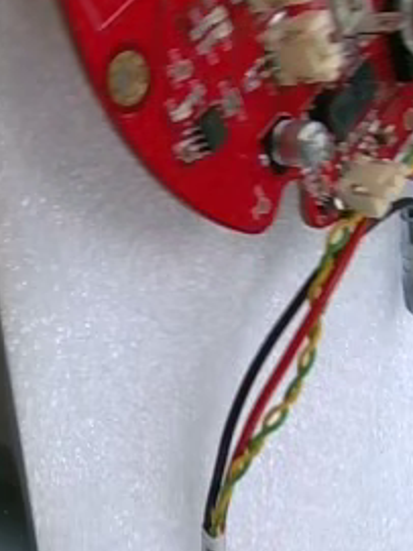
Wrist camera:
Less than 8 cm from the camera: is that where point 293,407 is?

nope

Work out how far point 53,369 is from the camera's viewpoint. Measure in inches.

~5.1 in

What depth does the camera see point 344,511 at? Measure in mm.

~214 mm

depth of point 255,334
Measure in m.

~0.163 m

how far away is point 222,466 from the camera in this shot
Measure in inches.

~6.6 in

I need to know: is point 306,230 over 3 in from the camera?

yep

